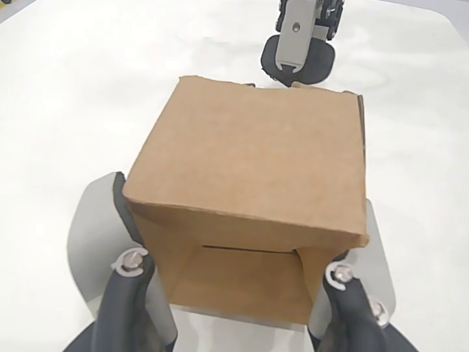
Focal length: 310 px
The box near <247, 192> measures 8.1 centimeters across.
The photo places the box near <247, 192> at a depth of 10.7 centimeters.
